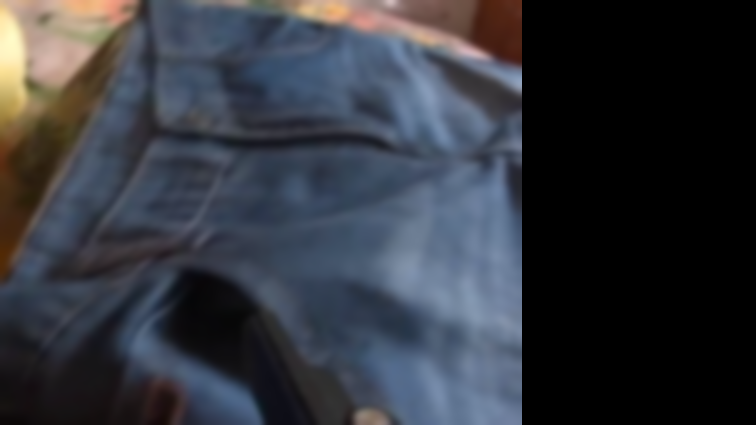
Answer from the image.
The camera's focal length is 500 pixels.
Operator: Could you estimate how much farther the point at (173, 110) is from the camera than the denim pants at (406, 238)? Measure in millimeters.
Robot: roughly 79 mm
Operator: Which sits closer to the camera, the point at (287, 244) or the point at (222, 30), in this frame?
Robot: the point at (287, 244)
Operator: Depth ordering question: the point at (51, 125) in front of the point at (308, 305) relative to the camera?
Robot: no
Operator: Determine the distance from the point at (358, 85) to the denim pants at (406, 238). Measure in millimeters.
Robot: roughly 190 mm
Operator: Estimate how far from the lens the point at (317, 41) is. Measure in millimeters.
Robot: roughly 401 mm
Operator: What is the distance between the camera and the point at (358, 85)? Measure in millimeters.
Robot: roughly 358 mm
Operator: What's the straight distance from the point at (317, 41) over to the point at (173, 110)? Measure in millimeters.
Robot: roughly 178 mm
